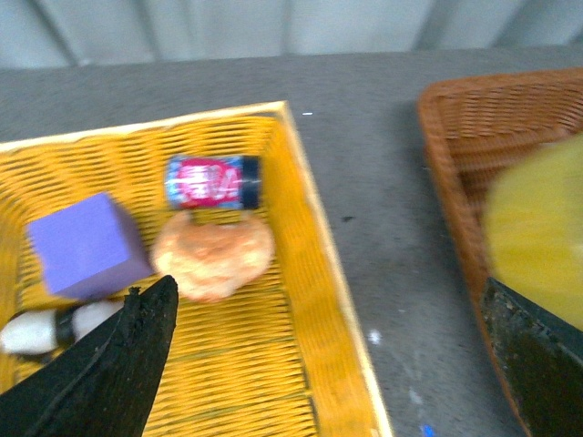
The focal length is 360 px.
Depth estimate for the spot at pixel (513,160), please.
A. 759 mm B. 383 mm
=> B
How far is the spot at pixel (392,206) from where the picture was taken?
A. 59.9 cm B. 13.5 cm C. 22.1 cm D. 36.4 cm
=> D
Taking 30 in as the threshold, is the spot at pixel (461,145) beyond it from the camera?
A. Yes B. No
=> B
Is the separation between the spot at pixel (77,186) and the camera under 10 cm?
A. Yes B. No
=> B
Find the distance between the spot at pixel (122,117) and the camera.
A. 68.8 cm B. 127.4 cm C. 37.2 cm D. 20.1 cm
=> C
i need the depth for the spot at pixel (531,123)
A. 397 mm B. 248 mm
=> A
